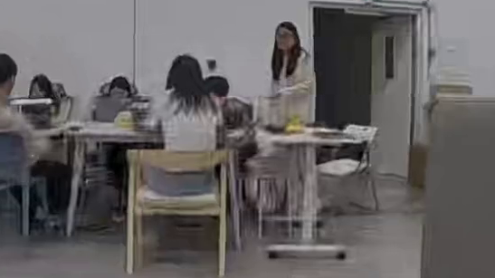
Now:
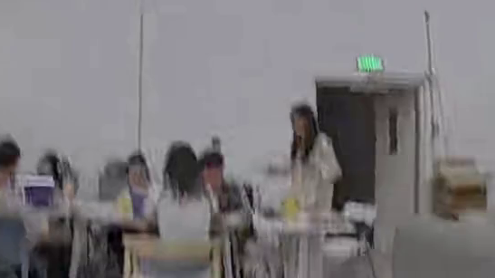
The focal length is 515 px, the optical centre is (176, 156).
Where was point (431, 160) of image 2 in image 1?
[427, 86]
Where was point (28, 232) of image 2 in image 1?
[27, 149]
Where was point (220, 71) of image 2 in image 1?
out of view
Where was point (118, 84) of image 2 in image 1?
[111, 9]
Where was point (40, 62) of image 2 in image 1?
out of view
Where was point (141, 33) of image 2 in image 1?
out of view
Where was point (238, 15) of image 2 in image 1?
out of view
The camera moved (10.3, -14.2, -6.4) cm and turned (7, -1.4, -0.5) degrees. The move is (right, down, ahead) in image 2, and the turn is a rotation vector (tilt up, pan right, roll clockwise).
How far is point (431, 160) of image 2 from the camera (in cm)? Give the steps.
In image 1: (427, 86)
Lens distortion: too large to triangulate
Depth ≈ 604.2 cm
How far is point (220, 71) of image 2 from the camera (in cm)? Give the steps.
In image 1: out of view, so can't triangulate
Depth ≈ 606.5 cm
